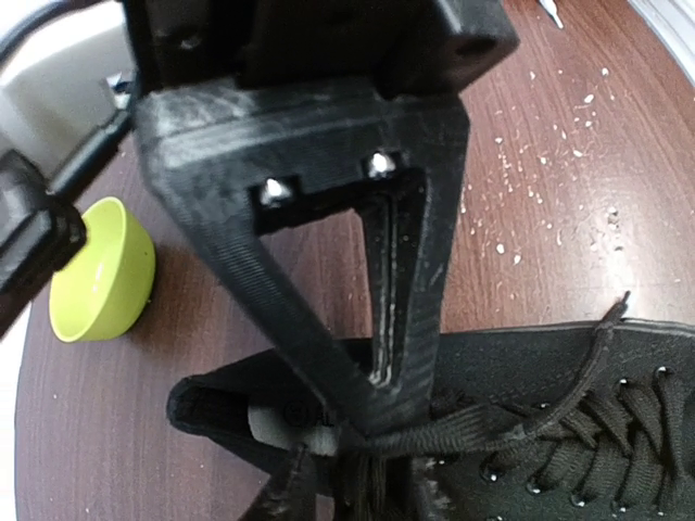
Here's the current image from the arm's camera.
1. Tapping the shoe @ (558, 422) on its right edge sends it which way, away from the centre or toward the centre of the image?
toward the centre
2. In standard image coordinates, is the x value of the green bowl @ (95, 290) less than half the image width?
yes
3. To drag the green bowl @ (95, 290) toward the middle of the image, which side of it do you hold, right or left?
right
